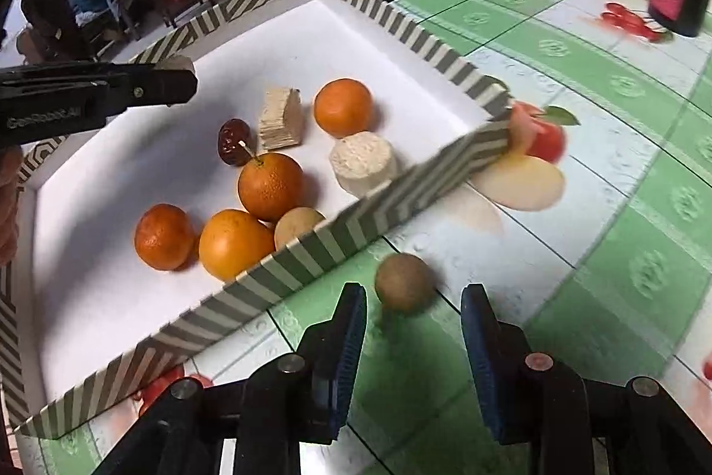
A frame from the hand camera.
Q1. In a vertically flipped version of this photo, is the dark red fruit located at (235, 142) on the left or right?
[A] left
[B] right
A1. [A] left

Q2. If I exchange the positions of the small brown round fruit located at (404, 282) and the dark red fruit located at (235, 142), which way does the small brown round fruit located at (404, 282) travel in this photo, left or right?
[A] left
[B] right
A2. [A] left

